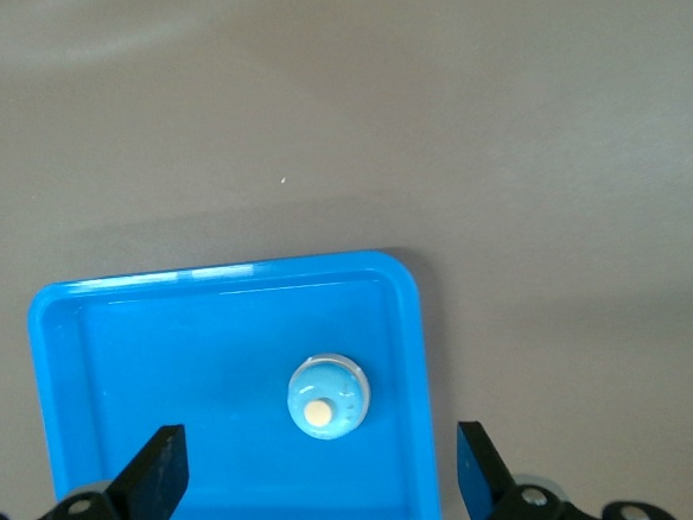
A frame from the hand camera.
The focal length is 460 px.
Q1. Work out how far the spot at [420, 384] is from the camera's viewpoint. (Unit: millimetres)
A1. Roughly 328 mm.

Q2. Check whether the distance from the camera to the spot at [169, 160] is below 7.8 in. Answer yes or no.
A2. No.

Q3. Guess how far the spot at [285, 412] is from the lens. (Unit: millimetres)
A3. 381 mm, roughly.

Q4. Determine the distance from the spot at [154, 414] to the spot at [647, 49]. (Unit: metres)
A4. 0.478 m or so.

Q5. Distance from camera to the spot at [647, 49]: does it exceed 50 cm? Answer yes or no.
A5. No.

